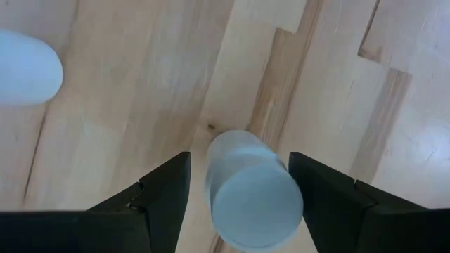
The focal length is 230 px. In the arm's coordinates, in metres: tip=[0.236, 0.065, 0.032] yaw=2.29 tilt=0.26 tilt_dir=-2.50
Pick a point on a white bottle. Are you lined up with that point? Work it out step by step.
White bottle: pixel (30, 62)
Where the gripper would land: (246, 164)
Offset right in the picture ≈ -0.109 m
Offset up in the picture ≈ 0.049 m
Picture right, in the arm's axes = (cos(yaw), sin(yaw)) = (cos(2.29), sin(2.29)) = (-0.659, 0.752)
Picture up, in the arm's axes = (-sin(yaw), cos(yaw)) = (-0.752, -0.659)
Move = offset right · picture right + offset up · picture up = -0.109 · (-0.659, 0.752) + 0.049 · (-0.752, -0.659) = (0.035, -0.114) m
Goal = tip + move = (0.236, 0.065) + (0.035, -0.114) = (0.271, -0.049) m
Length of the move = √(0.035² + (-0.114)²) = 0.119 m
Lined up (within 0.02 m)? 0.119 ≥ 0.02, so no
